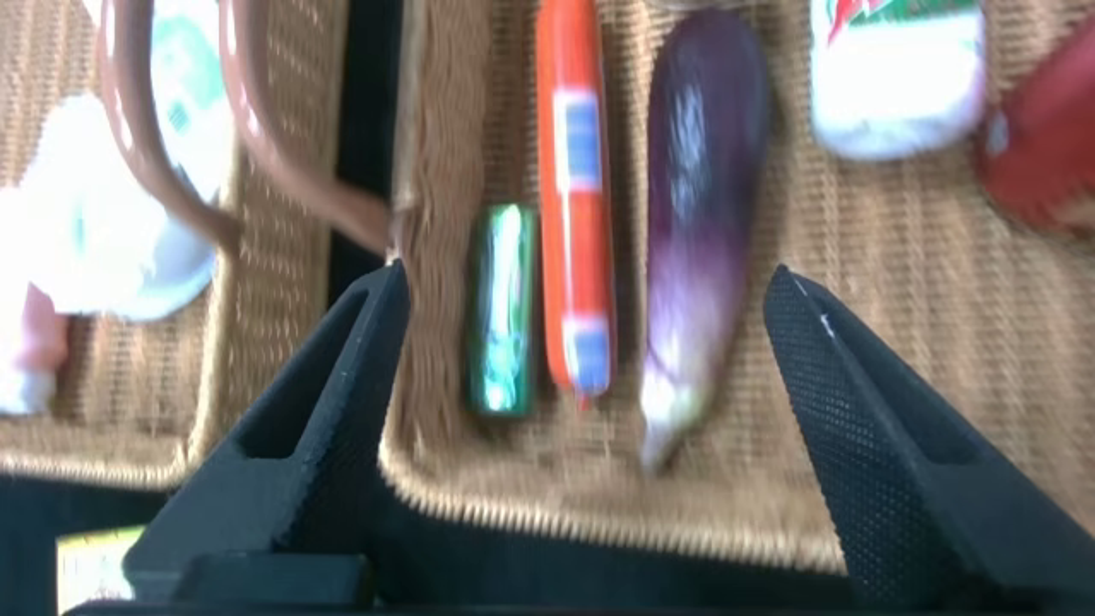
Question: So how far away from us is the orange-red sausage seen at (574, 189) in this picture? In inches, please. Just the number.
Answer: 8.5

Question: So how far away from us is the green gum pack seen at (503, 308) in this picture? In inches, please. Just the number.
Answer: 8.9

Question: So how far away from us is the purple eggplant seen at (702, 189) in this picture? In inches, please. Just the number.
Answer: 7.7

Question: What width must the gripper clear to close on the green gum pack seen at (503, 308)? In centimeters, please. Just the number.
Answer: 2.7

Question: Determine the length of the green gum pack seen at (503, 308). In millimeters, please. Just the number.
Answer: 87

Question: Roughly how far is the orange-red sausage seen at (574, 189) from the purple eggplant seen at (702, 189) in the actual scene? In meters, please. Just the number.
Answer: 0.049

